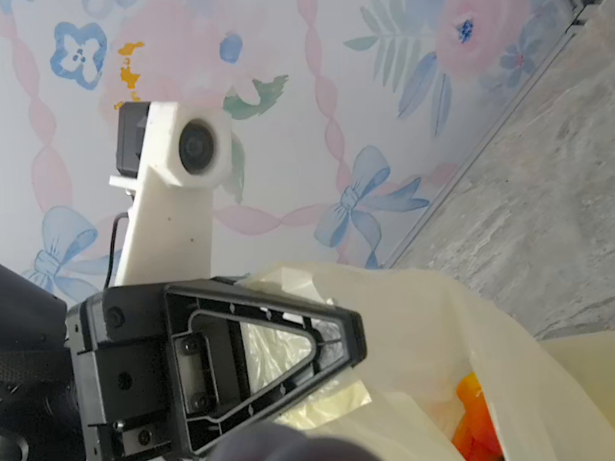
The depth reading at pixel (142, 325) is 19.5cm.
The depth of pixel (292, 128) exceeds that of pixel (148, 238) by 46.5cm.
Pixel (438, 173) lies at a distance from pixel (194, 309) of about 66.2cm.
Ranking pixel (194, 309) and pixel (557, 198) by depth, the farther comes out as pixel (557, 198).
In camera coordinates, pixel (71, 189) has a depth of 58.4cm.
